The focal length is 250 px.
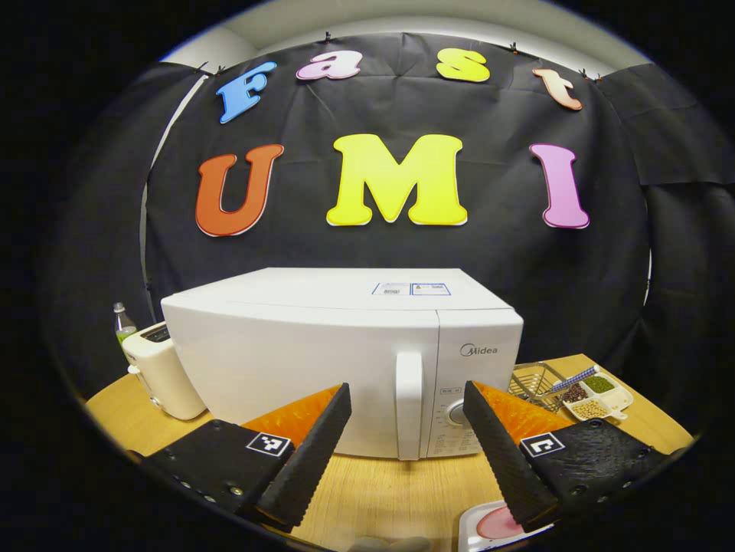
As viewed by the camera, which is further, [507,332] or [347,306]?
[347,306]

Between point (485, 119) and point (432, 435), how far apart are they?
0.790 metres

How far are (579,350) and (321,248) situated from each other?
0.808m

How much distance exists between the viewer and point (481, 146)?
1.657ft

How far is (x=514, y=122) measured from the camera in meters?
0.474

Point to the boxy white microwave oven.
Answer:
[344, 360]

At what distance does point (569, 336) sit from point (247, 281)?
0.789 m

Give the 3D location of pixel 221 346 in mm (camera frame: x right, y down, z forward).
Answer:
(-149, 76, 203)

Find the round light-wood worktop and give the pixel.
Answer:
(393, 497)

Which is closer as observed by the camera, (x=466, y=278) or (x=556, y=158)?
(x=466, y=278)

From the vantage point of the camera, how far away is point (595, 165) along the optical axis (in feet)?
1.382

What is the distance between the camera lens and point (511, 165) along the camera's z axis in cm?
49.5

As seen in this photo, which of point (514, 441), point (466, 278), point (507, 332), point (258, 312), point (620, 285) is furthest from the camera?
point (620, 285)

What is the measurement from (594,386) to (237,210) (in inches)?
36.80

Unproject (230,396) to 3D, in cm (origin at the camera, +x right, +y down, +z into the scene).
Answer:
(-16.9, 15.3, 22.0)

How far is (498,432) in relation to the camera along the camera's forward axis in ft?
0.245

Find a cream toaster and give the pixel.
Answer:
(159, 379)

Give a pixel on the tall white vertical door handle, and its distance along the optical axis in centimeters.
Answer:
[408,404], 16.4 centimeters

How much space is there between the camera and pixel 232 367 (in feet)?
0.676

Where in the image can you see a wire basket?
[534, 381]

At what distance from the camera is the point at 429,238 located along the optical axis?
54.8 centimetres

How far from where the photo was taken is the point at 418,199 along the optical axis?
54.2 cm

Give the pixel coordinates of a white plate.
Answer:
(488, 525)
